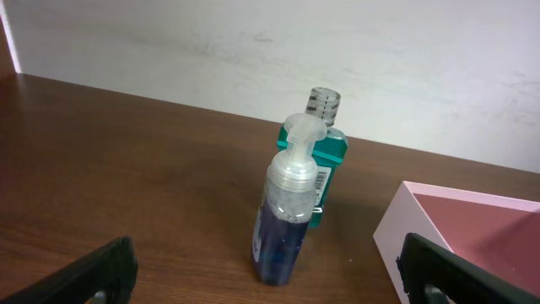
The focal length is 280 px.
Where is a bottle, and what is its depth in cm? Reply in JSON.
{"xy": [285, 209], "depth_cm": 23.0}
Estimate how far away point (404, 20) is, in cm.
51.4
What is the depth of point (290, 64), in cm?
56.4
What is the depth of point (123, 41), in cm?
55.5
